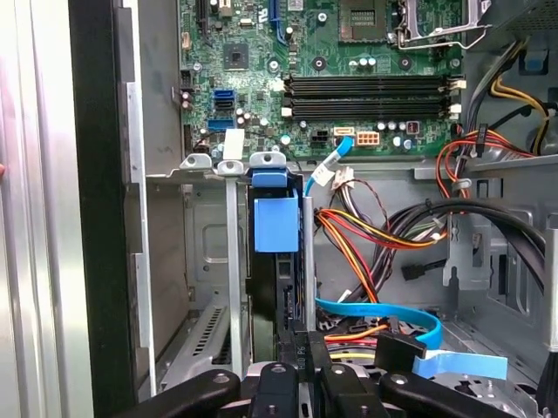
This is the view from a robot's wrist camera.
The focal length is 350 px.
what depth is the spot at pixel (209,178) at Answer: 21.3 centimetres
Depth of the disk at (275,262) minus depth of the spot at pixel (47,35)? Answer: -14.0 centimetres
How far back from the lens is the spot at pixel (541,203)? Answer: 21.3 centimetres
